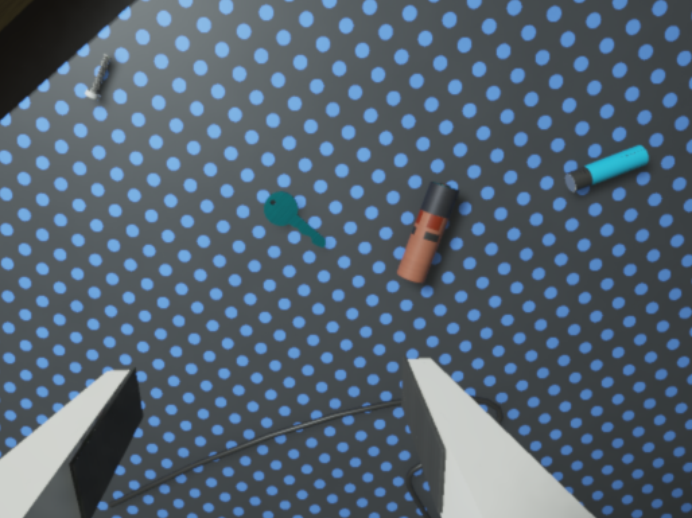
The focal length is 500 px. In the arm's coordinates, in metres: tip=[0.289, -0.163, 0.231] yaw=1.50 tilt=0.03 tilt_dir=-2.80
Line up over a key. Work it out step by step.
Key: pixel (290, 215)
Where the gripper would land: (295, 212)
Error right in the image ~ -0.005 m
Error up in the image ~ -0.002 m
Image right, in the arm's axes = (cos(yaw), sin(yaw)) = (cos(1.50), sin(1.50)) = (0.071, 0.997)
Image up, in the arm's axes = (-sin(yaw), cos(yaw)) = (-0.997, 0.071)
Move = error right * image right + error up * image up = -0.005 * (0.071, 0.997) + (-0.002) * (-0.997, 0.071) = (0.002, -0.005) m
New position = tip + move = (0.289, -0.163) + (0.002, -0.005) = (0.291, -0.168) m
Length of the move = sqrt(0.002**2 + (-0.005)**2) = 0.005 m
Lined up before the move (within 0.02 m)? 0.005 < 0.02, so yes
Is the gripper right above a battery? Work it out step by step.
Battery: pixel (427, 232)
Where the gripper would land: (295, 212)
Error right in the image ~ 0.091 m
Error up in the image ~ -0.015 m
Image right, in the arm's axes = (cos(yaw), sin(yaw)) = (cos(1.50), sin(1.50)) = (0.071, 0.997)
Image up, in the arm's axes = (-sin(yaw), cos(yaw)) = (-0.997, 0.071)
Move = error right * image right + error up * image up = 0.091 * (0.071, 0.997) + (-0.015) * (-0.997, 0.071) = (0.021, 0.090) m
New position = tip + move = (0.289, -0.163) + (0.021, 0.090) = (0.310, -0.073) m
Length of the move = sqrt(0.021**2 + 0.090**2) = 0.092 m
Lined up (within 0.02 m)? 0.092 >= 0.02, so no
